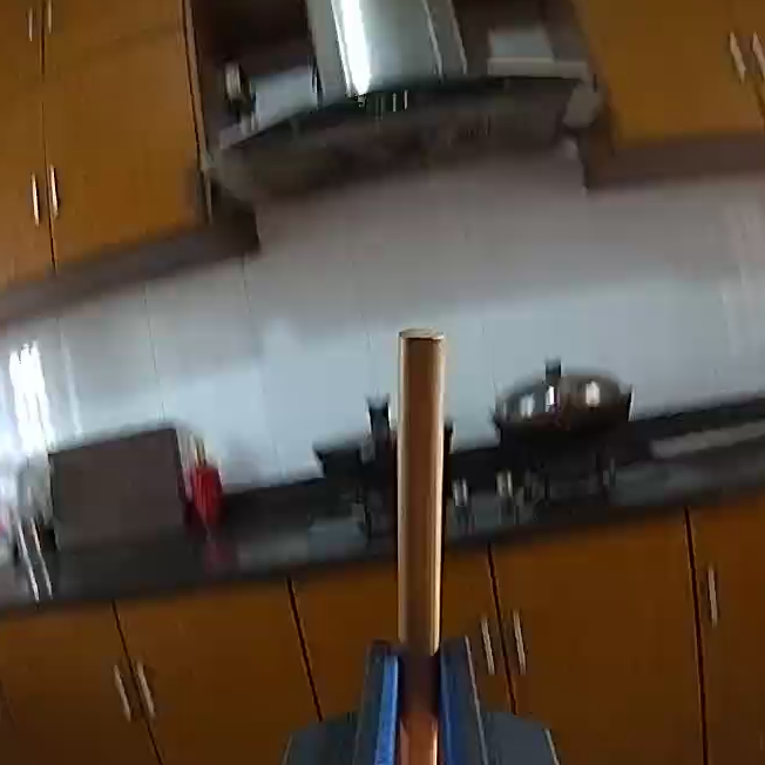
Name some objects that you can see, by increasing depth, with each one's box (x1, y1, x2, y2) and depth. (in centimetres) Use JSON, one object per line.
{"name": "wooden kitchen cabinet", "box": [292, 549, 512, 718], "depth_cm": 132.5}
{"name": "wooden kitchen cabinet", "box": [43, 28, 203, 266], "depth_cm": 145.0}

